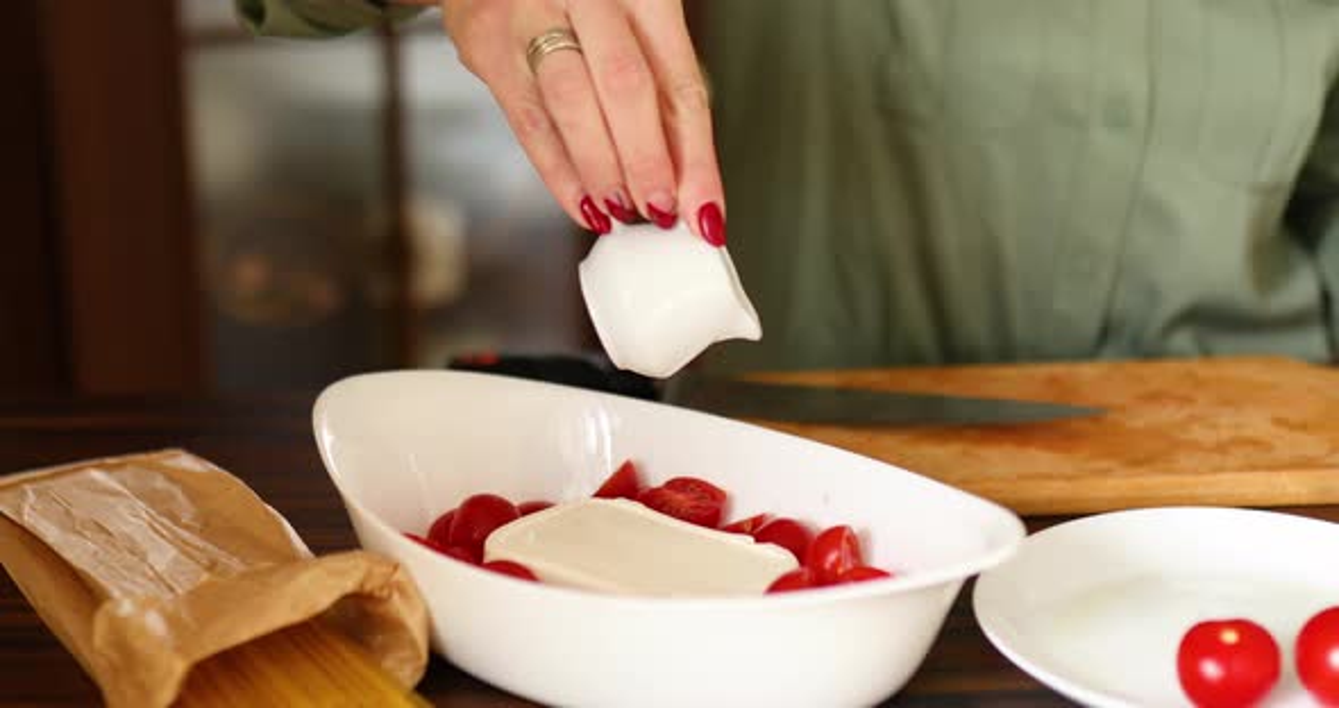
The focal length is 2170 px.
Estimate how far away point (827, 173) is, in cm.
122.3
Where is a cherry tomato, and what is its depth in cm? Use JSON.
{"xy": [688, 500], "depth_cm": 78.9}
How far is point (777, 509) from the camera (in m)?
0.787
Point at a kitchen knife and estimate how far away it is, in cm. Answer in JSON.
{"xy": [772, 395], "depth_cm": 100.2}
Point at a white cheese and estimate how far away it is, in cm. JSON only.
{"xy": [636, 552], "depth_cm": 72.7}
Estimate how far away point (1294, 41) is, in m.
1.124
